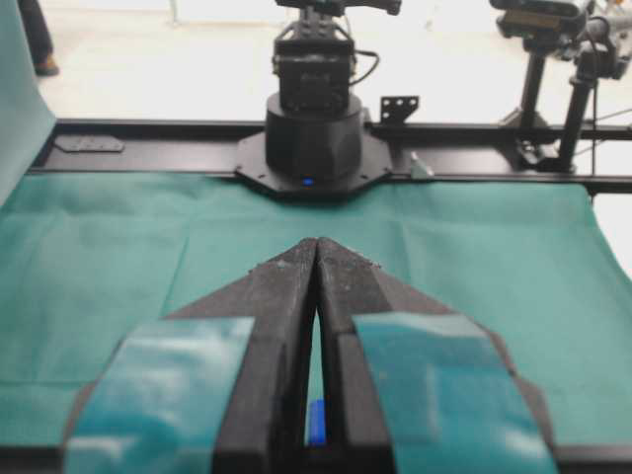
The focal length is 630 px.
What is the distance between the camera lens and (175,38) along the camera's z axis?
13.256ft

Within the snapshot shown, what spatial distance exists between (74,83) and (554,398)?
3.298m

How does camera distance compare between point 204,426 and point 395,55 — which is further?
point 395,55

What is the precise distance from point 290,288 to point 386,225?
58.7cm

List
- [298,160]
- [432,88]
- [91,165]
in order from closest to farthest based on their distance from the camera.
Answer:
[298,160]
[91,165]
[432,88]

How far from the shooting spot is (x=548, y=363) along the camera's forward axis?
0.521 metres

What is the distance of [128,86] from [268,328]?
11.135 ft

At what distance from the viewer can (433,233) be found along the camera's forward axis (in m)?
0.690

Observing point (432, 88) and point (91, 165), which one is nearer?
point (91, 165)

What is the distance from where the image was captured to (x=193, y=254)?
0.653 m

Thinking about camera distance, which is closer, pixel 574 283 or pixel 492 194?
pixel 574 283

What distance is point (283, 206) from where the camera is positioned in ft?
2.403

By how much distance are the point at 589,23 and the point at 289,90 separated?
14.22 inches

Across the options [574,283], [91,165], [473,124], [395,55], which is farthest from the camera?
[395,55]

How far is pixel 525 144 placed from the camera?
2.917 ft

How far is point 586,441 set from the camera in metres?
0.455

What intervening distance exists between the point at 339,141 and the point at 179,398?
0.678m

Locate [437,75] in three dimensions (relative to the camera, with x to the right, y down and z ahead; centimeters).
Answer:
(69.3, -82.8, 328.9)

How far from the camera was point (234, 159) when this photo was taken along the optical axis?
33.51 inches

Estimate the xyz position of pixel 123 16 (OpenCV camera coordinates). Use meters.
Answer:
(-1.305, -1.564, 4.510)

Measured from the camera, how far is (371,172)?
76.9 cm

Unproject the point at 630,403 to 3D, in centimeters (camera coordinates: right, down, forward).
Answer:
(25.3, 13.2, 48.5)

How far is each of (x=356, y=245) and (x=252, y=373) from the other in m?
0.584
